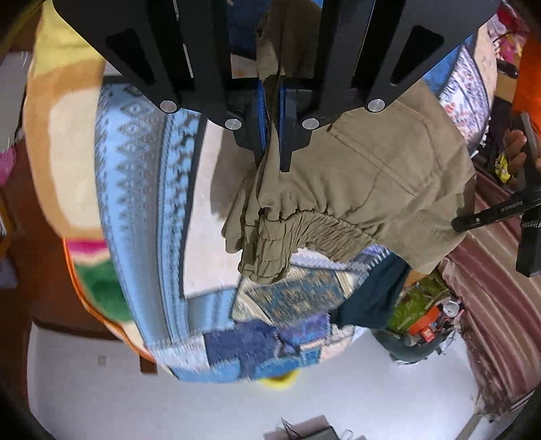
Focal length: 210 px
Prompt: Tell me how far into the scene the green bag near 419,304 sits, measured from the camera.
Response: Approximately 1.191 m

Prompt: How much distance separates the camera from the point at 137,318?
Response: Approximately 0.234 m

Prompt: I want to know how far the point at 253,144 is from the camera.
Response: Approximately 0.094 m

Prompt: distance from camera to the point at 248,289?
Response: Approximately 0.335 m

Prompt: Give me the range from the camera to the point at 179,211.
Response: Approximately 0.182 m

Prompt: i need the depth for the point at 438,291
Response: Approximately 1.279 m

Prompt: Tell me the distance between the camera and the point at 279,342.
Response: Approximately 0.488 m

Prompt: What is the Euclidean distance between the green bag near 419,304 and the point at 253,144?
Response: Approximately 1.687 m

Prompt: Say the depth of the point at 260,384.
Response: Approximately 1.023 m

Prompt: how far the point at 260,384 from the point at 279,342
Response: Approximately 0.928 m

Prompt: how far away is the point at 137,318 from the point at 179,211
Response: Approximately 0.204 m

